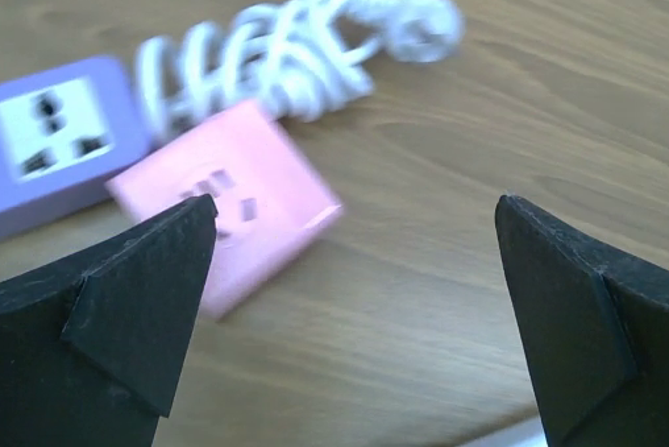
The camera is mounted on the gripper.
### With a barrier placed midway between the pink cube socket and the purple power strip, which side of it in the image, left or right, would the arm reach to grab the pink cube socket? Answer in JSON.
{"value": "right"}

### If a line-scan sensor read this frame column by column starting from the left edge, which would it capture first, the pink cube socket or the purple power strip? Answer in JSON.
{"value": "the purple power strip"}

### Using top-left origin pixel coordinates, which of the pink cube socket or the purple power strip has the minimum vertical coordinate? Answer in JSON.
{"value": "the purple power strip"}

